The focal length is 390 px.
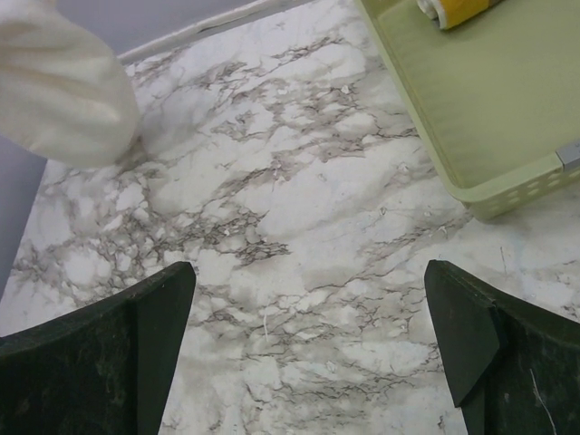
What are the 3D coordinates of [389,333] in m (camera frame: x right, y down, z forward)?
(0.083, 0.096, 0.319)

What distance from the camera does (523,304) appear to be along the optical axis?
3.68 inches

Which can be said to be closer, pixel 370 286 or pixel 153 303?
pixel 153 303

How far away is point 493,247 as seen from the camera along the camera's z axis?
294 millimetres

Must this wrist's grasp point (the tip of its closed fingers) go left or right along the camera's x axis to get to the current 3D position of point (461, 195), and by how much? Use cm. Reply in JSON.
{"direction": "right", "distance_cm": 9.9}

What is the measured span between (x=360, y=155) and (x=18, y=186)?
0.652 meters

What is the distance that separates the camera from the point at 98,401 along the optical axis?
0.293ft

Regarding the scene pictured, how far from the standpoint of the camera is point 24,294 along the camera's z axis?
0.647 meters

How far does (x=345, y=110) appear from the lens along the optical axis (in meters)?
0.415

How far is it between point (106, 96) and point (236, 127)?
0.149 m

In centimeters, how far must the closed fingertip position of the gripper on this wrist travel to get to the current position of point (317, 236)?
23.8

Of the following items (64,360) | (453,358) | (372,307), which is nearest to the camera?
(64,360)

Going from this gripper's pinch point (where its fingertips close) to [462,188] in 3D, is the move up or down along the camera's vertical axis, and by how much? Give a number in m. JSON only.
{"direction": "up", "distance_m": 0.044}

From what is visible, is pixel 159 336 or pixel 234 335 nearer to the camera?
pixel 159 336

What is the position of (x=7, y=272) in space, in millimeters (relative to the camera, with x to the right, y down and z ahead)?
(-481, 94, 716)

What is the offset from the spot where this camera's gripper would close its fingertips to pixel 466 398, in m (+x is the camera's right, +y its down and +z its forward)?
(0.041, 0.031, -0.044)

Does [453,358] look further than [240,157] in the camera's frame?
No

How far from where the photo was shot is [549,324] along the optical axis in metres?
0.079

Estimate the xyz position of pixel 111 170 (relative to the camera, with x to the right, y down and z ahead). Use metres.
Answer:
(-0.270, -0.071, 0.623)

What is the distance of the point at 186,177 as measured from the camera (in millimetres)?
522

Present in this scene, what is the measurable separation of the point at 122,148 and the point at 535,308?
52.9 cm

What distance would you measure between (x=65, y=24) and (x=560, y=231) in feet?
1.581

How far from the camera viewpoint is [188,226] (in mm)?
490

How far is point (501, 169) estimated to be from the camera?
30.5 cm

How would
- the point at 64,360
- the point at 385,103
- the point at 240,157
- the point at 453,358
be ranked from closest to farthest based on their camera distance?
the point at 64,360, the point at 453,358, the point at 385,103, the point at 240,157

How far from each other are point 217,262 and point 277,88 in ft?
0.722

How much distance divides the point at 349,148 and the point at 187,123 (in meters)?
0.264
